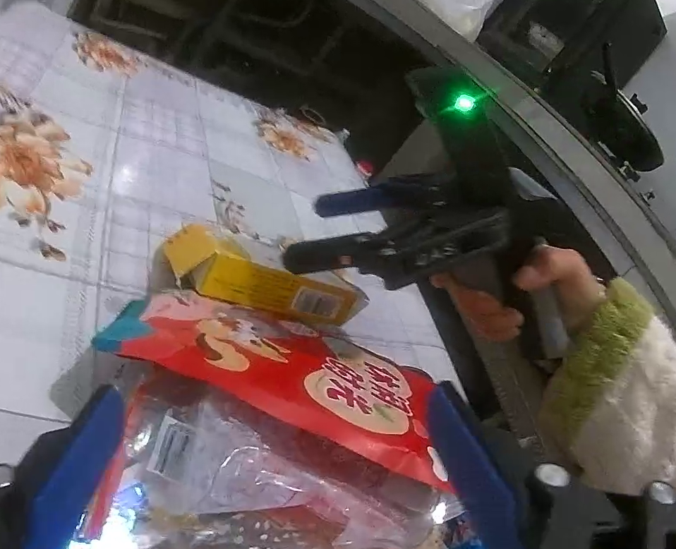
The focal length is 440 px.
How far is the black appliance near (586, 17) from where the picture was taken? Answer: About 99.3 centimeters.
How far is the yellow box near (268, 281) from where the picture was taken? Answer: About 27.2 centimeters.
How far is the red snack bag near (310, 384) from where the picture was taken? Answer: About 19.1 centimeters.
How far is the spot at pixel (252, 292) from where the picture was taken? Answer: About 27.0 centimeters.
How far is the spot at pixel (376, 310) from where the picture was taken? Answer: About 44.0 centimeters.
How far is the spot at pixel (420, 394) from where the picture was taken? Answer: About 25.0 centimeters.
